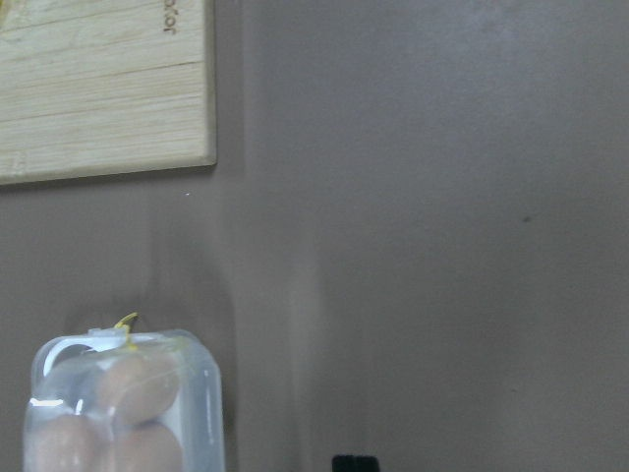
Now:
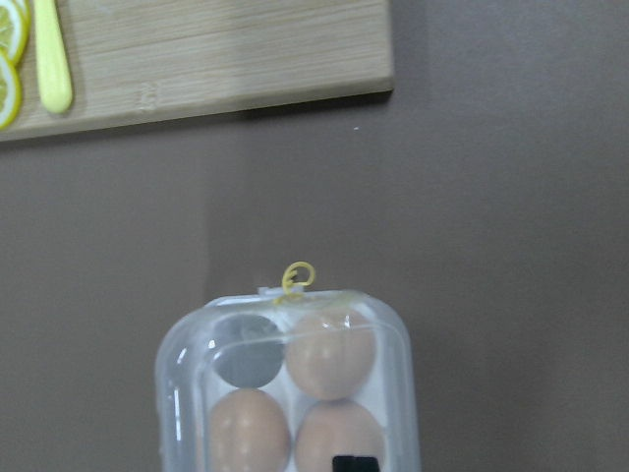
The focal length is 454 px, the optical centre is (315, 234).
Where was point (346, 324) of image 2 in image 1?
[151, 360]
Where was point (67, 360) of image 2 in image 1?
out of view
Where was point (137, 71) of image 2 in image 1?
[11, 141]
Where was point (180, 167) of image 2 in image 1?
[48, 221]
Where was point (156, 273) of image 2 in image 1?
[26, 311]
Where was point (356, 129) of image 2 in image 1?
[187, 194]
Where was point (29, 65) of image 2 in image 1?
out of view
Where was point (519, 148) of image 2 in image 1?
[307, 215]
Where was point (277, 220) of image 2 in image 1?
[124, 268]
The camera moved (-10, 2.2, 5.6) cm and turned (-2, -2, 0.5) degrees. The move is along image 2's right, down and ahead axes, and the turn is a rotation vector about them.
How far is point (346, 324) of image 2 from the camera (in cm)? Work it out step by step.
In image 1: (151, 360)
Lens distortion: small
Corrected for the turn = (151, 360) rotated by (2, 2, -0.5) degrees = (171, 343)
Disparity in x = 171 - 346 = -175 px
Pixels from centre = 171 - 315 = -144 px
Depth = (focal length × move right - pixels from centre × move ahead) / disparity = (454 × (-10) - (-144) × 5.6) / (-175) = (-4540 - (-806.4)) / (-175) = -3733.6 / (-175) = 21.3 cm
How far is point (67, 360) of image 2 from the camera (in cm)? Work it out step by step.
In image 1: out of view, so can't triangulate
Depth by eye ≈ 30.0 cm
